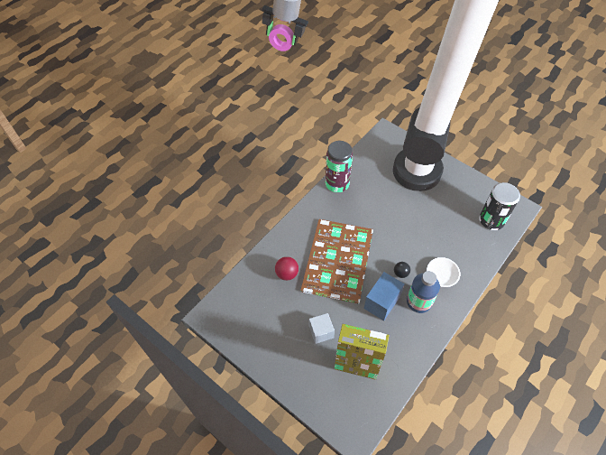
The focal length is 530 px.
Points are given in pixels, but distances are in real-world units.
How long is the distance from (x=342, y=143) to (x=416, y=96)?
1.426 meters

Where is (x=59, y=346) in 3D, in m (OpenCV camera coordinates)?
(-0.881, 0.430, 1.929)

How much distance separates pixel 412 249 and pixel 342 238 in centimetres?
17.7

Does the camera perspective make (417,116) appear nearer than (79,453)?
Yes

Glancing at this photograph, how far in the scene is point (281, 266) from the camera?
4.047 feet

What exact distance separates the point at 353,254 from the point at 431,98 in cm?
40.7

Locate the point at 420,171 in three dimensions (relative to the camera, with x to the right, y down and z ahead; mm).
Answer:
(308, -147, 1379)

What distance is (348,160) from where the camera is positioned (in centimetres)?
131.1

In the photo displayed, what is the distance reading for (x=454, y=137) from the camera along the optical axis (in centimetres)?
244.7

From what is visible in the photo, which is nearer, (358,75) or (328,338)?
(328,338)

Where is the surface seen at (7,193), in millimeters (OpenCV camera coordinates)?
(-1274, -146, 2298)

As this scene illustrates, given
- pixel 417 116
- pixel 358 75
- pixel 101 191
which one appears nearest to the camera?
pixel 417 116

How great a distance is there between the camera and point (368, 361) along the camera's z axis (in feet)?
3.477

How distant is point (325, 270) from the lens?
1.277 meters

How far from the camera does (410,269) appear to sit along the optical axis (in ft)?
4.221

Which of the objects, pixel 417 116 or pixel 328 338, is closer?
pixel 328 338

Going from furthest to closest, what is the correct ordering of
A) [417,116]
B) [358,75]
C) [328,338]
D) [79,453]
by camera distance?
[358,75], [79,453], [417,116], [328,338]

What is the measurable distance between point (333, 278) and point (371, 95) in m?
1.564

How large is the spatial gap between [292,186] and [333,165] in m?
0.996

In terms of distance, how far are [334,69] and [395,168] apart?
1440 mm

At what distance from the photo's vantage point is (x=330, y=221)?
4.436 feet

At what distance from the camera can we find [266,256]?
4.296 ft

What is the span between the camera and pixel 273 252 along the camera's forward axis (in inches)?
51.81
